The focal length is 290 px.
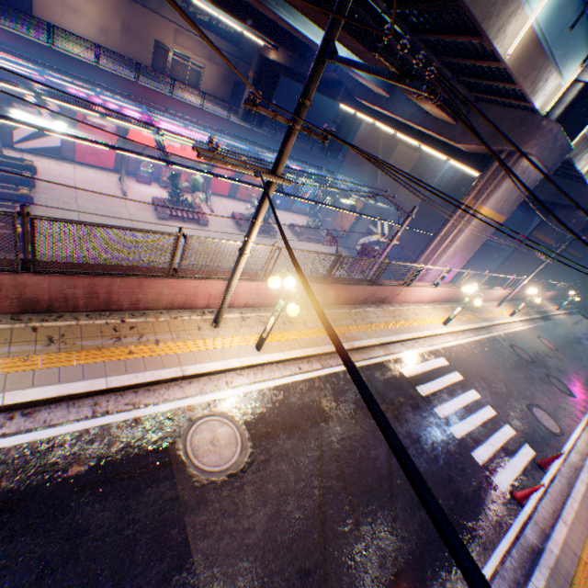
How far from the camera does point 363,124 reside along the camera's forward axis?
3344 cm

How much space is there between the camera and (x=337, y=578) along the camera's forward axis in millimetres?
4844

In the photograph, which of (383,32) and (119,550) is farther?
(119,550)

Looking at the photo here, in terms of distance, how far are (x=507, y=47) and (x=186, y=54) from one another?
41947 mm

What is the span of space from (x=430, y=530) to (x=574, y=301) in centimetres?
4418

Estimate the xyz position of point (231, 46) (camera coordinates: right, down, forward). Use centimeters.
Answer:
(-839, -3350, 3978)

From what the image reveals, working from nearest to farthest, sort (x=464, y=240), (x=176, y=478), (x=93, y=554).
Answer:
(x=93, y=554)
(x=176, y=478)
(x=464, y=240)

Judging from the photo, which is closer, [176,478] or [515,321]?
[176,478]

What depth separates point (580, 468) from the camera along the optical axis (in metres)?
10.1

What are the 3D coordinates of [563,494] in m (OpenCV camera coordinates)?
(8.06, 6.00, 8.79)

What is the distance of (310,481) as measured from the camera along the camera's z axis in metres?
5.89

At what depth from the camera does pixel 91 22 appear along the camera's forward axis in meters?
32.5

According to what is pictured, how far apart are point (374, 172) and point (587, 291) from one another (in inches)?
1176

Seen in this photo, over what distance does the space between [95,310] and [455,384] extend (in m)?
11.8

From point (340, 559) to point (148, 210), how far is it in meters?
24.0

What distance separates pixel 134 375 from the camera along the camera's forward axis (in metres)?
5.81

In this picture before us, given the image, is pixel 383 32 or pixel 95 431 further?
pixel 95 431

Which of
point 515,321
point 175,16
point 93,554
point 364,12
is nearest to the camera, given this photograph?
point 93,554

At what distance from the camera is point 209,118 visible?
2575 centimetres

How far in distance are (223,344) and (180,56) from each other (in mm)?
46286

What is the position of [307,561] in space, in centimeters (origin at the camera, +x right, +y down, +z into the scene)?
(22, 441, 484)

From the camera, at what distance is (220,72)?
41.1 meters

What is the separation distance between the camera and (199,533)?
4539 millimetres
